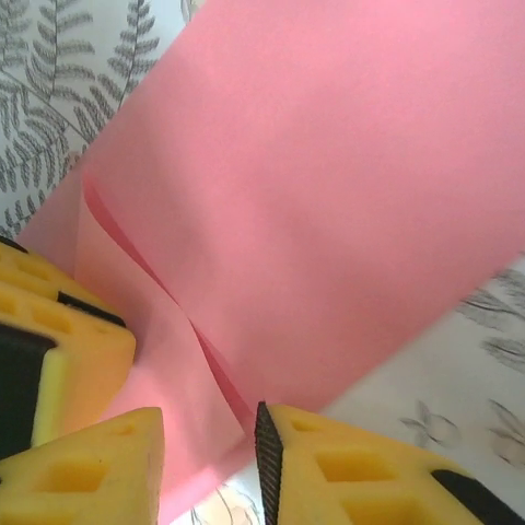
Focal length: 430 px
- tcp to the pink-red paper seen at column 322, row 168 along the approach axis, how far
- The pink-red paper seen at column 322, row 168 is 1.2 in ahead.
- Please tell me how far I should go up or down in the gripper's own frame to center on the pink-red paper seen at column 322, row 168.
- Go 1.9 in up.
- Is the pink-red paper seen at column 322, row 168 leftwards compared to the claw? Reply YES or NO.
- NO
